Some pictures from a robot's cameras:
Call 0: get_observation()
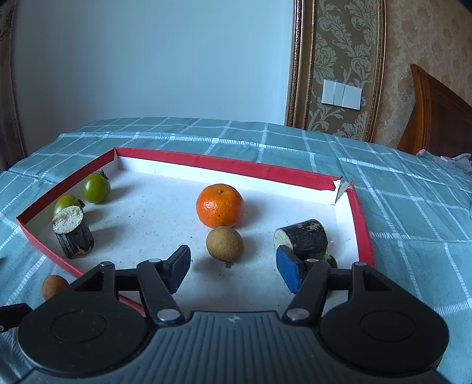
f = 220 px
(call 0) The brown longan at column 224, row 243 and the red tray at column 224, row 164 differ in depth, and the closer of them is the brown longan.
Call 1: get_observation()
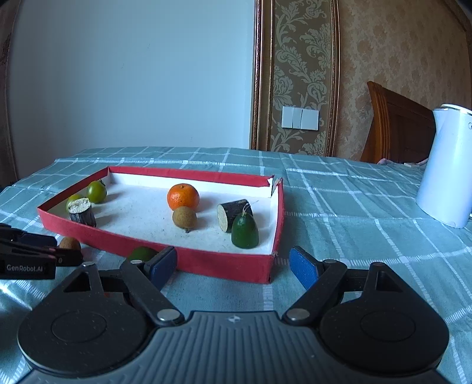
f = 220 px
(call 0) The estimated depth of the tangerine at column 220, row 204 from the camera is 18.7cm.
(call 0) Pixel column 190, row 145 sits 38.9cm from the camera.
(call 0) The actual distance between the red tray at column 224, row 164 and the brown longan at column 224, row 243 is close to 12.2cm.
